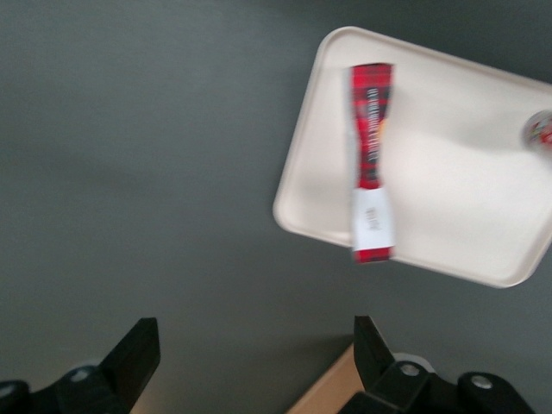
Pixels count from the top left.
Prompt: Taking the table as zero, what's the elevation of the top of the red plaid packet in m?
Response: 0.095

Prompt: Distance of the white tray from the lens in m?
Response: 0.450

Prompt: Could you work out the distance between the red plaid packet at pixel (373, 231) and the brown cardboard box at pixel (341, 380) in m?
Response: 0.238

